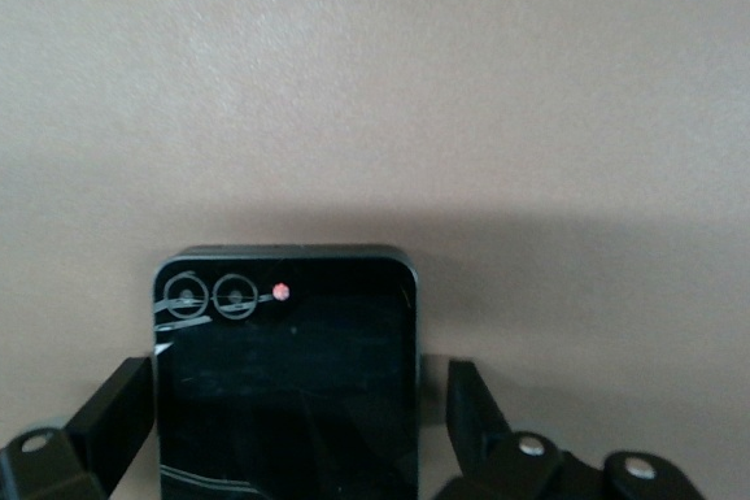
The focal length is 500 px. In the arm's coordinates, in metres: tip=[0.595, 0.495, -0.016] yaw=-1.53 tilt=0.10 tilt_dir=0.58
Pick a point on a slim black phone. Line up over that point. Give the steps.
Slim black phone: at (287, 356)
Going straight down, the gripper lands at: (305, 373)
Error right in the picture ≈ -0.001 m
Error up in the picture ≈ 0.017 m
Picture right, in the arm's axes = (cos(yaw), sin(yaw)) = (cos(-1.53), sin(-1.53)) = (0.041, -0.999)
Picture up, in the arm's axes = (-sin(yaw), cos(yaw)) = (0.999, 0.041)
Move = error right · picture right + error up · picture up = -0.001 · (0.041, -0.999) + 0.017 · (0.999, 0.041) = (0.017, 0.002) m
Target = tip + move = (0.595, 0.495) + (0.017, 0.002) = (0.612, 0.497) m
Length of the move = √(0.017² + 0.002²) = 0.017 m
Lined up before moving (within 0.02 m)? 0.017 < 0.02, so yes
